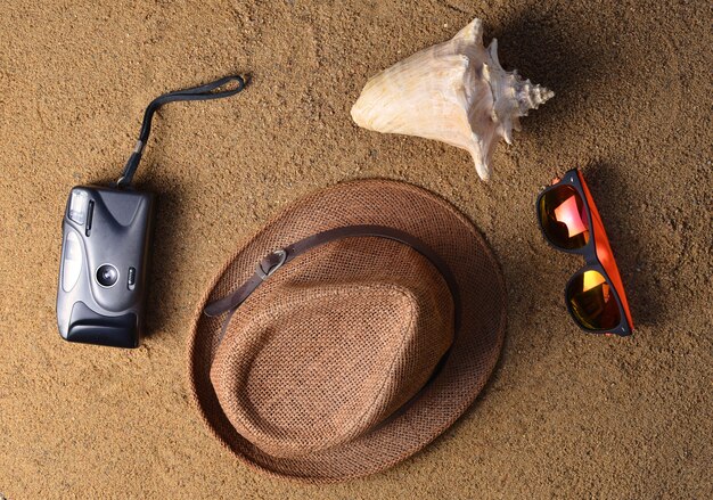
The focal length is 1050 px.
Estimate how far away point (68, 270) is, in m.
0.91
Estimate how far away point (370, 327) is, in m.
0.79
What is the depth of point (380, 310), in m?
0.79
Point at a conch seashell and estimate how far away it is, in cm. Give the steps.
Pixel: (450, 97)
Endpoints: (359, 97), (552, 95)
Size in pixels = √((552 − 359)² + (97 − 95)²) = 193 px
Real size ≈ 15.4 cm
Distance from the camera = focal length × real size / size in pixels = 1050 × 15.4 / 193 = 83.8 cm
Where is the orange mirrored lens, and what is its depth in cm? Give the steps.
Pixel: (564, 218)
Endpoints: (554, 188), (574, 248)
Size in pixels = √((574 − 554)² + (248 − 188)²) = 63 px
Real size ≈ 5.3 cm
Distance from the camera = focal length × real size / size in pixels = 1050 × 5.3 / 63 = 88.3 cm
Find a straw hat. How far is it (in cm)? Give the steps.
Pixel: (346, 333)
Endpoints: (214, 433), (478, 235)
Size in pixels = √((478 − 214)² + (433 − 235)²) = 330 px
Real size ≈ 26.4 cm
Distance from the camera = focal length × real size / size in pixels = 1050 × 26.4 / 330 = 84.0 cm
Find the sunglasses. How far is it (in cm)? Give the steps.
Pixel: (596, 250)
Endpoints: (559, 179), (612, 333)
Size in pixels = √((612 − 559)² + (333 − 179)²) = 163 px
Real size ≈ 13.5 cm
Distance from the camera = focal length × real size / size in pixels = 1050 × 13.5 / 163 = 87.0 cm
